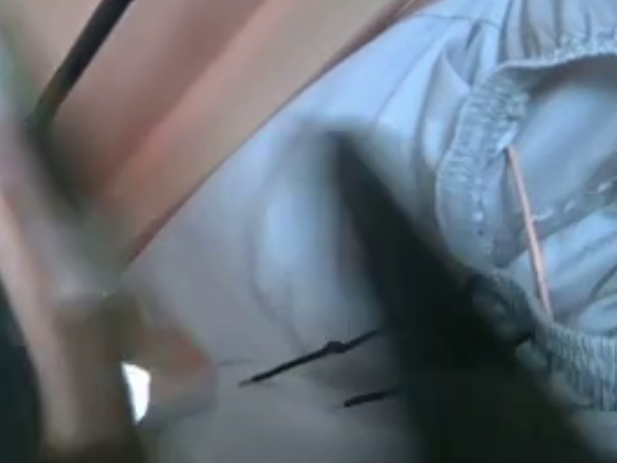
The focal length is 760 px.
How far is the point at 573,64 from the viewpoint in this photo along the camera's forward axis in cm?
40.6

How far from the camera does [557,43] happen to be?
41.4 centimetres

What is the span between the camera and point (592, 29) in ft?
1.306

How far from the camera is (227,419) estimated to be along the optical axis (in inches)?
21.17
